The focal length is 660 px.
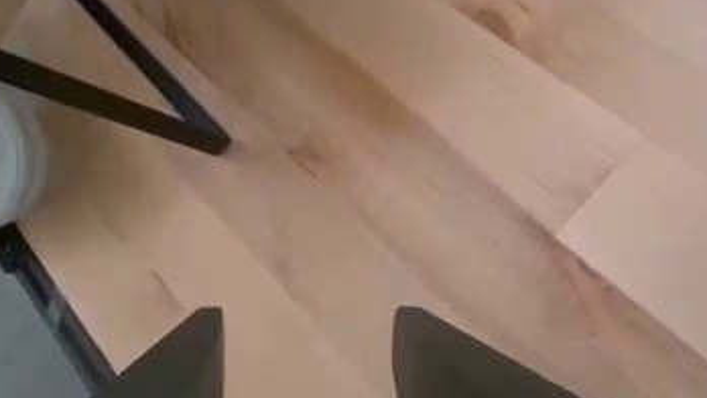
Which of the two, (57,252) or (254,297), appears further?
(57,252)

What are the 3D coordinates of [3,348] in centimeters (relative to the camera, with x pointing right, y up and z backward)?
(-90.9, -38.9, -158.5)

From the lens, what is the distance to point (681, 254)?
0.24 meters

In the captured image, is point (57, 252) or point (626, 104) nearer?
point (626, 104)

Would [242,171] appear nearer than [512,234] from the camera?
No

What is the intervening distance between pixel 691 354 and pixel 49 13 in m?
0.38

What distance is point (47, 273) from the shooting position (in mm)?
363

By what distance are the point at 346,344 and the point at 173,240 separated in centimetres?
10.8

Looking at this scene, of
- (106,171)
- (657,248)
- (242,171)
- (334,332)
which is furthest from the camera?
(106,171)

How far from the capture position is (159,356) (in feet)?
0.27

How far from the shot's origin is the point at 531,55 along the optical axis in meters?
0.27

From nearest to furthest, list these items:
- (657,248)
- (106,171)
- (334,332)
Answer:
(657,248), (334,332), (106,171)

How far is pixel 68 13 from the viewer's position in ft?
1.26

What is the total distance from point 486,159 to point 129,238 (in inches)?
7.47

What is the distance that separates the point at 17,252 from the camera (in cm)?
37.6

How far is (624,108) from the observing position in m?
0.25

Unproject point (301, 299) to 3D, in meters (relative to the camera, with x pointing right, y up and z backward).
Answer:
(-0.024, -0.045, -0.292)

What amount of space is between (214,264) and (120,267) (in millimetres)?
63

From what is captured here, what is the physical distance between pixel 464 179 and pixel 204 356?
0.20 m

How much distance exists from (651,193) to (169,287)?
0.707 feet

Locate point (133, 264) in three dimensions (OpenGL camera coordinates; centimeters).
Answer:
(-11.7, -3.5, -33.7)

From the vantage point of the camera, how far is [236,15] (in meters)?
0.33

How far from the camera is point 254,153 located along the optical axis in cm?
31.4
